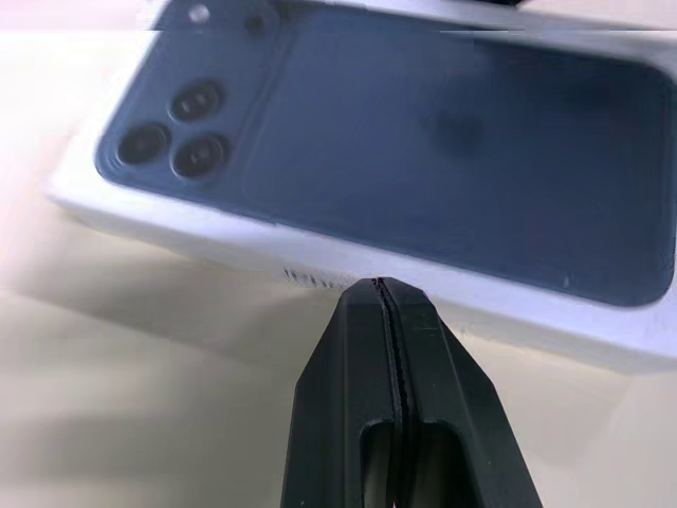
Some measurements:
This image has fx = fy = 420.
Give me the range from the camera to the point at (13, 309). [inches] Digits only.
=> 4.5
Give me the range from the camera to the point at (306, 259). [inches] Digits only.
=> 4.1
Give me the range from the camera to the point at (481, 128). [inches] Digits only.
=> 4.3
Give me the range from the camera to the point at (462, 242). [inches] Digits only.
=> 4.0
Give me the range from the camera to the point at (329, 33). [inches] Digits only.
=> 4.9
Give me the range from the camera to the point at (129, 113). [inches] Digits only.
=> 4.7
